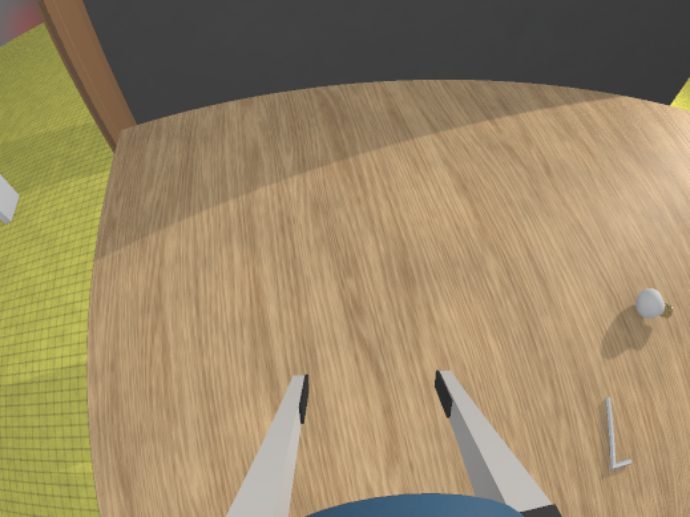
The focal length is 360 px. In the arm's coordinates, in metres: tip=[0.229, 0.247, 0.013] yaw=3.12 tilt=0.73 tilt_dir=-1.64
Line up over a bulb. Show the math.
Bulb: pixel (652, 305)
Where the gripper would land if it went straight down: (362, 397)
Offset right in the image ≈ 0.239 m
Offset up in the image ≈ 0.046 m
Image right, in the arm's axes = (cos(yaw), sin(yaw)) = (cos(3.12), sin(3.12)) = (-1.000, 0.022)
Image up, in the arm's axes = (-sin(yaw), cos(yaw)) = (-0.022, -1.000)
Move = offset right * image right + offset up * image up = 0.239 * (-1.000, 0.022) + 0.046 * (-0.022, -1.000) = (-0.240, -0.041) m
New position = tip + move = (0.229, 0.247) + (-0.240, -0.041) = (-0.011, 0.206) m
Length of the move = sqrt((-0.240)^2 + (-0.041)^2) = 0.243 m
Lined up before the move (within 0.02 m)? 0.243 >= 0.02, so no
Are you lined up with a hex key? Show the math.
Hex key: pixel (612, 439)
Where the gripper would land if it went straight down: (362, 397)
Offset right in the image ≈ 0.180 m
Offset up in the image ≈ -0.050 m
Image right, in the arm's axes = (cos(yaw), sin(yaw)) = (cos(3.12), sin(3.12)) = (-1.000, 0.022)
Image up, in the arm's axes = (-sin(yaw), cos(yaw)) = (-0.022, -1.000)
Move = offset right * image right + offset up * image up = 0.180 * (-1.000, 0.022) + (-0.050) * (-0.022, -1.000) = (-0.179, 0.054) m
New position = tip + move = (0.229, 0.247) + (-0.179, 0.054) = (0.050, 0.301) m
Length of the move = sqrt((-0.179)^2 + 0.054^2) = 0.187 m
Lined up (within 0.02 m)? 0.187 >= 0.02, so no
